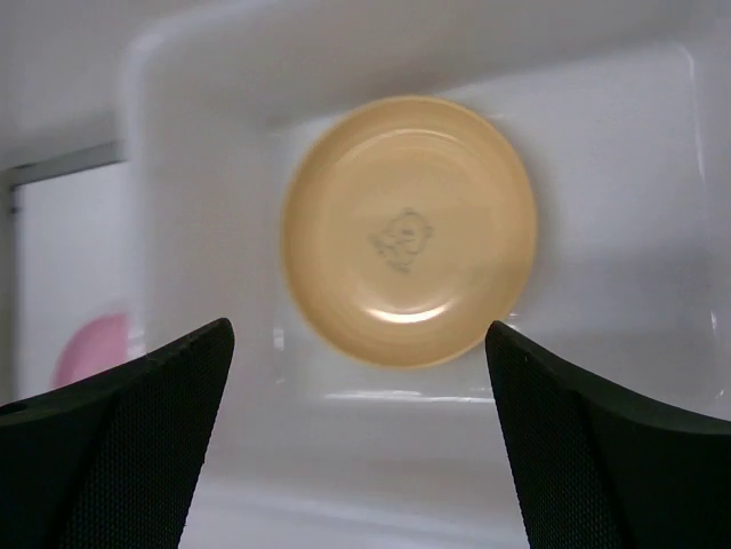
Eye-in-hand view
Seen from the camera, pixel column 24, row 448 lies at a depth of 62 millimeters.
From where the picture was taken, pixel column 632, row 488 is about 64 millimeters away.
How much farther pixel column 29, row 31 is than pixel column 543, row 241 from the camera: 235 millimeters.
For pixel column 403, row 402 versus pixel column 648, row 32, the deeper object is pixel column 403, row 402.
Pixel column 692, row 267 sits 278 millimeters from the camera.
